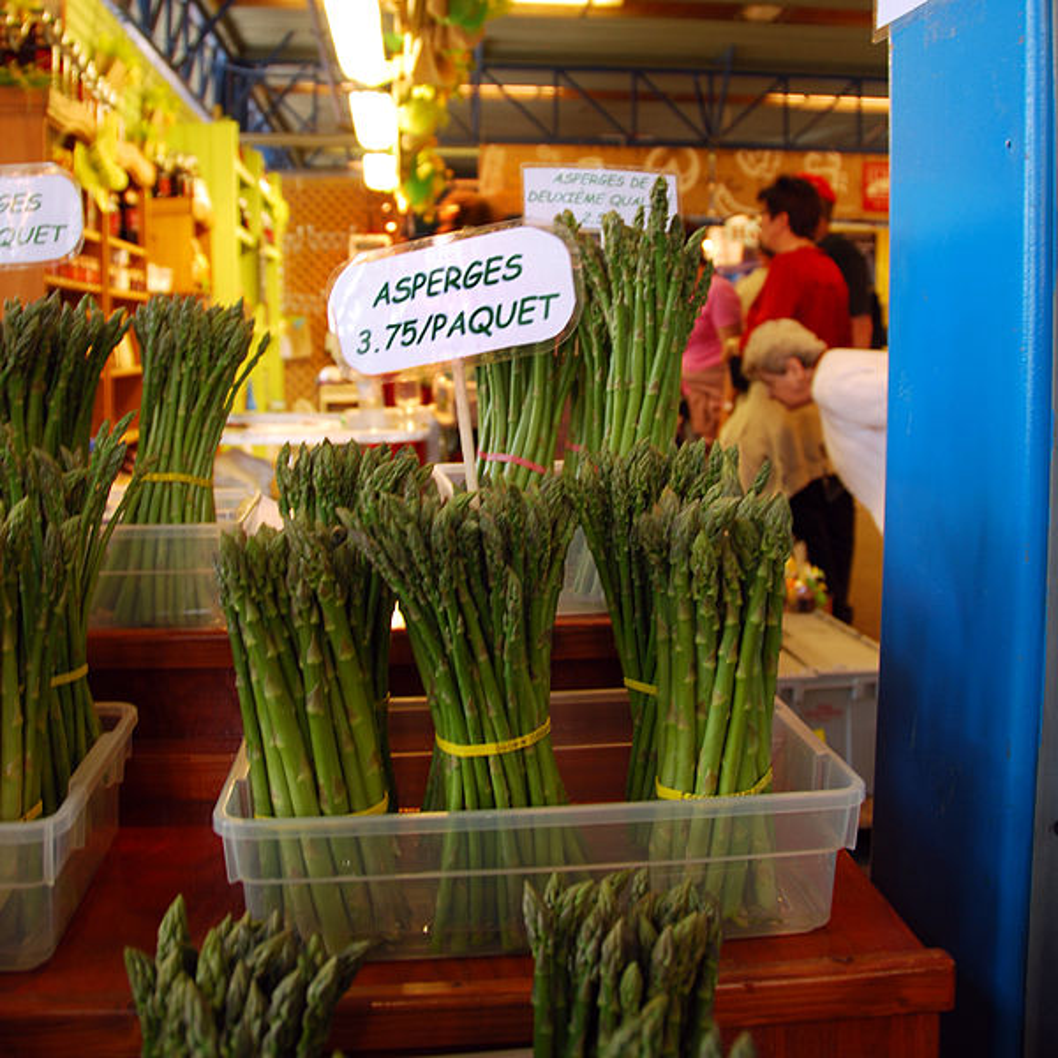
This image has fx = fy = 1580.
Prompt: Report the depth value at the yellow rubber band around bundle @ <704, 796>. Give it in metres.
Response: 0.945 metres

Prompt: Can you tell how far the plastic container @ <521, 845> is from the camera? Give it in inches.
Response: 36.8 inches

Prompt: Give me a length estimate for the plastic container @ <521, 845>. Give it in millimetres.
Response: 374 millimetres

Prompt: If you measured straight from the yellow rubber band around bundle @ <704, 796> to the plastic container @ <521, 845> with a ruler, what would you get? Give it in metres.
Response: 0.114 metres

